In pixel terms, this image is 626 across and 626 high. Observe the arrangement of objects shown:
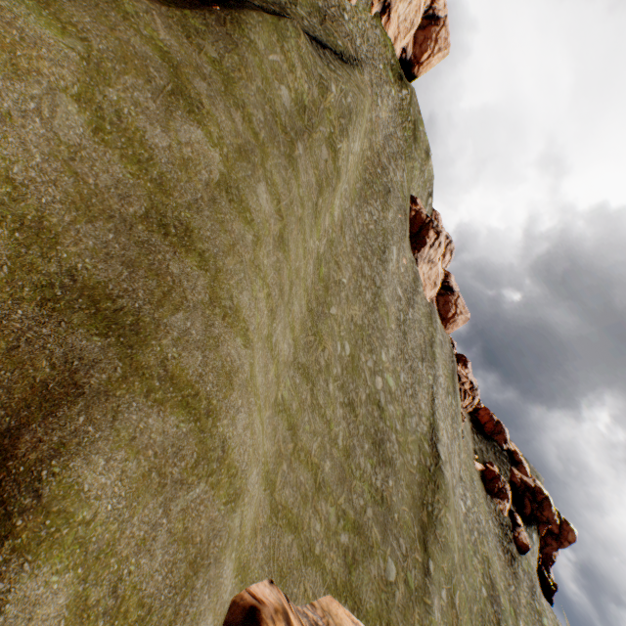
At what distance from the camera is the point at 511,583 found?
43.1 m

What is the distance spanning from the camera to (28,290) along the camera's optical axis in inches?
264

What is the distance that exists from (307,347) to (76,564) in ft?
47.0

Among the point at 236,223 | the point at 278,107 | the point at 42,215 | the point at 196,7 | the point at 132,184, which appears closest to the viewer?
the point at 42,215

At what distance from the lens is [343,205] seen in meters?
27.4

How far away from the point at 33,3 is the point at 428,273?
53.1 meters

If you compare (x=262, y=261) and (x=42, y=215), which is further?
(x=262, y=261)

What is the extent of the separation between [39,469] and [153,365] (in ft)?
9.38

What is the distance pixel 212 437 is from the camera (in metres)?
8.95

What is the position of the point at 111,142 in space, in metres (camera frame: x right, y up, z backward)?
(-5.49, 4.64, -8.50)

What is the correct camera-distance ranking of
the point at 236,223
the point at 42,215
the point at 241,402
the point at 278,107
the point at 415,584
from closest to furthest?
the point at 42,215 < the point at 241,402 < the point at 236,223 < the point at 278,107 < the point at 415,584

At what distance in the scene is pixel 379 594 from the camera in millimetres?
18922

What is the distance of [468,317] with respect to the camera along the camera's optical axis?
58.3 meters

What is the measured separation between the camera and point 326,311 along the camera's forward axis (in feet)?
74.4

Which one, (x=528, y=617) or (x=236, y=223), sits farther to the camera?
(x=528, y=617)

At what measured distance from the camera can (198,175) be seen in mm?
10633

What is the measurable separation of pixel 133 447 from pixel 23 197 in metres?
6.06

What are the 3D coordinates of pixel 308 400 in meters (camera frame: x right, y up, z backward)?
(-0.26, -5.18, -18.52)

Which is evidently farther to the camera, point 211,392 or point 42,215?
point 211,392

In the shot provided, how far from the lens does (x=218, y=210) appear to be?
11141 millimetres

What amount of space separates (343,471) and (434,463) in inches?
643

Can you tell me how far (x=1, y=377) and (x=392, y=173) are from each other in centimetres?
4843

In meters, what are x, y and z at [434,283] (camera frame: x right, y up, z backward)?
(21.03, 5.15, -54.06)
